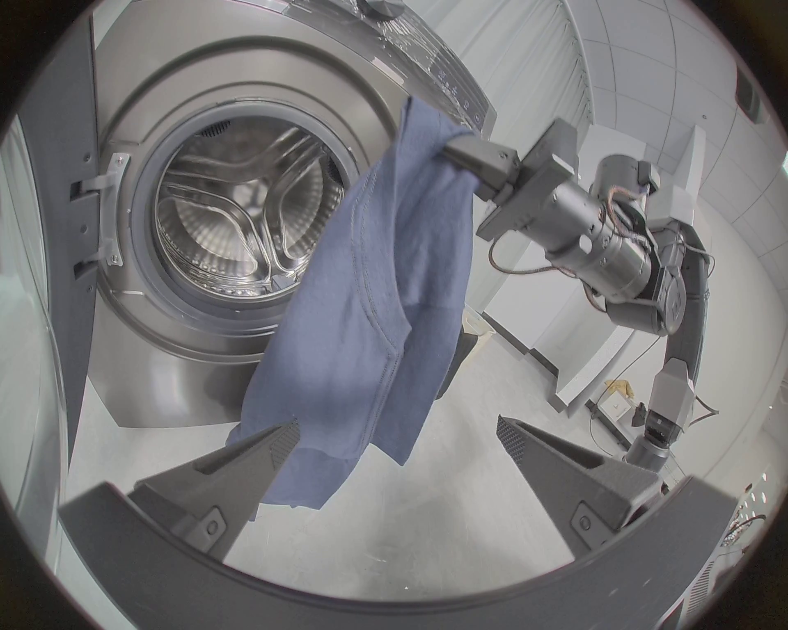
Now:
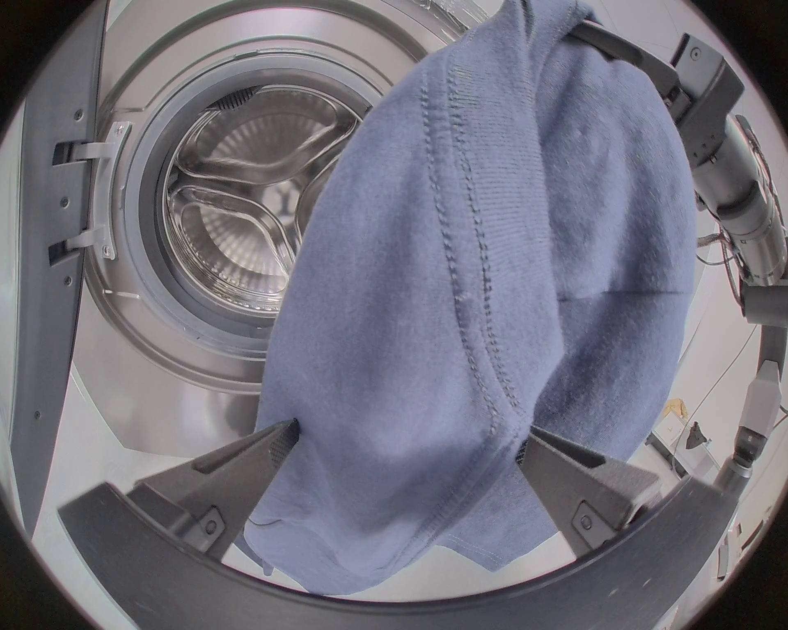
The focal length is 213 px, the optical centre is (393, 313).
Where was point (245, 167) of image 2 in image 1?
[217, 166]
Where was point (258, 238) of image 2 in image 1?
[227, 226]
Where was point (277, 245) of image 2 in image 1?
[246, 233]
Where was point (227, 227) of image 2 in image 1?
[199, 217]
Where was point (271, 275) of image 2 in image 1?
[240, 261]
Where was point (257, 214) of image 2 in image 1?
[229, 208]
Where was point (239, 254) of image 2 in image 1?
[209, 241]
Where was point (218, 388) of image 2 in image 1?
[203, 360]
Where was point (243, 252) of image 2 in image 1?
[213, 239]
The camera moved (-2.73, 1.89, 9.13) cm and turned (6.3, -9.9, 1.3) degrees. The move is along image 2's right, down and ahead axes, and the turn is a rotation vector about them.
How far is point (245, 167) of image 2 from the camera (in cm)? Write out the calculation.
Same point in image 1: (217, 166)
Lens distortion: too large to triangulate
Estimated depth: about 32.0 cm
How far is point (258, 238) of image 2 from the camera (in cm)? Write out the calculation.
Same point in image 1: (227, 226)
Lens distortion: too large to triangulate
Estimated depth: about 40.8 cm
